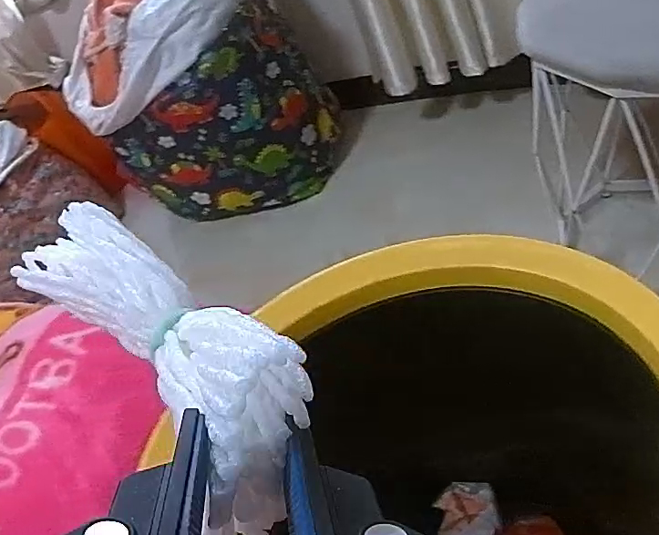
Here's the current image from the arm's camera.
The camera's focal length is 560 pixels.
what is distance of the grey stool at (641, 39) to the camera
No need to be exact. Say it as you would aloud. Fifty-four centimetres.
In this picture, how far from the camera is the surface at (173, 320)? No need to be exact. Say it as you would aloud. Fifteen centimetres.
Is the surface at (538, 527) further away from the camera than the surface at (38, 73)? Write 1 for yes and 0 for no. 0
Quick one: depth of the surface at (323, 251)? No need to be exact. Say it as you would aloud. One hundred seventeen centimetres.
Kindly provide the distance between the surface at (173, 320) and the grey stool at (641, 39). No need to be exact. Say it as you would aloud. Sixty-three centimetres.
